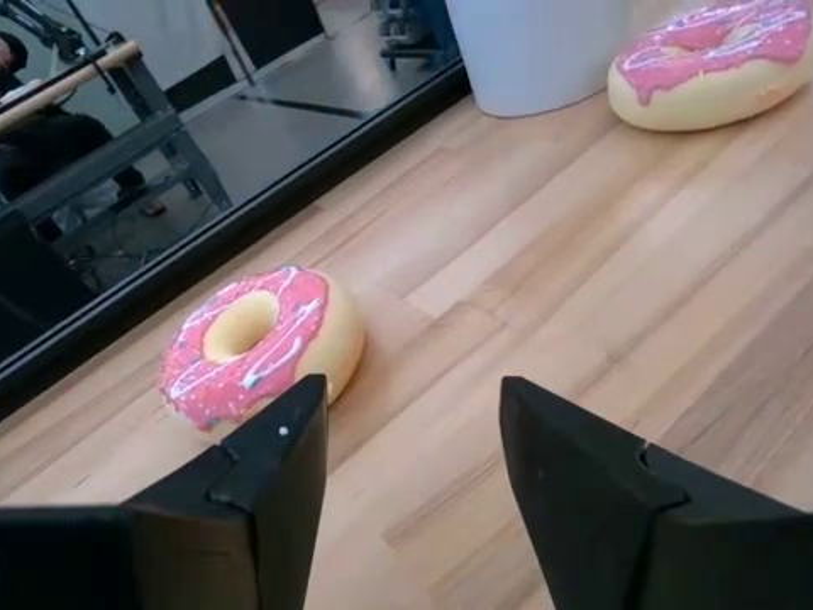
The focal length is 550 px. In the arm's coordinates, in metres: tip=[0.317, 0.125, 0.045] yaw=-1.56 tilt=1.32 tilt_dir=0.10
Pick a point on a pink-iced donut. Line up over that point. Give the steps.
Pink-iced donut: at (273, 331)
Going straight down, the gripper lands at: (480, 556)
Error right in the image ≈ -0.058 m
Error up in the image ≈ 0.084 m
Image right, in the arm's axes = (cos(yaw), sin(yaw)) = (cos(-1.56), sin(-1.56)) = (0.011, -1.000)
Image up, in the arm's axes = (-sin(yaw), cos(yaw)) = (1.000, 0.011)
Move = error right × image right + error up × image up = -0.058 × (0.011, -1.000) + 0.084 × (1.000, 0.011) = (0.083, 0.059) m
New position = tip + move = (0.317, 0.125) + (0.083, 0.059) = (0.400, 0.184) m
Distance to move = √(0.083² + 0.059²) = 0.102 m
Lined up already (within 0.02 m)? 0.102 ≥ 0.02, so no
